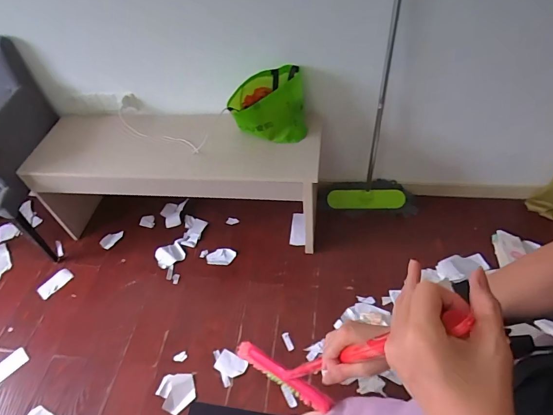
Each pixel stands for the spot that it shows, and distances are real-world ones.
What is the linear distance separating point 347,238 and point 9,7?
5.675 ft

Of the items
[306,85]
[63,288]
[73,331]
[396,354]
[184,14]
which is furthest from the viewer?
[63,288]

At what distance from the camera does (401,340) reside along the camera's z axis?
0.817 feet

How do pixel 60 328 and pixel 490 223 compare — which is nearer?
pixel 60 328

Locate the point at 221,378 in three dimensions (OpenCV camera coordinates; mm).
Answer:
(-204, 634, 1316)

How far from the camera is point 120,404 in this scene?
4.284 feet

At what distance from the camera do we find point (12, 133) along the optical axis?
1.46 meters

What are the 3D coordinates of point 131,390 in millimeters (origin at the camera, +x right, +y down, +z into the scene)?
(-550, 695, 1337)

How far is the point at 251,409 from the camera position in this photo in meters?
1.24

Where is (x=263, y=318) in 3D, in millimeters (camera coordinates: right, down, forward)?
(-55, 453, 1450)

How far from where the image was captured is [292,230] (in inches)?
67.04

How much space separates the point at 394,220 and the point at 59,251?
1666 mm

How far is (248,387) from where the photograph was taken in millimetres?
1286

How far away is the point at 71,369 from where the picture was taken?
1376 mm

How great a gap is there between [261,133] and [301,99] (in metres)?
0.20

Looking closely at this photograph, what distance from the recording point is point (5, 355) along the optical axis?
4.697ft

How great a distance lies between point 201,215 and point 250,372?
0.82 m

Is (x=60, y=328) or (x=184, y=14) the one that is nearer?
(x=184, y=14)

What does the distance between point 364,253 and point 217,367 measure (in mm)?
834

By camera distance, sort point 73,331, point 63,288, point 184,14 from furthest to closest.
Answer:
point 63,288
point 73,331
point 184,14

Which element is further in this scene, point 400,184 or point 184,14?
point 400,184

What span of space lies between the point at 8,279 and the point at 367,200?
1.79 metres

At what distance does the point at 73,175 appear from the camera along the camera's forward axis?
1431 millimetres
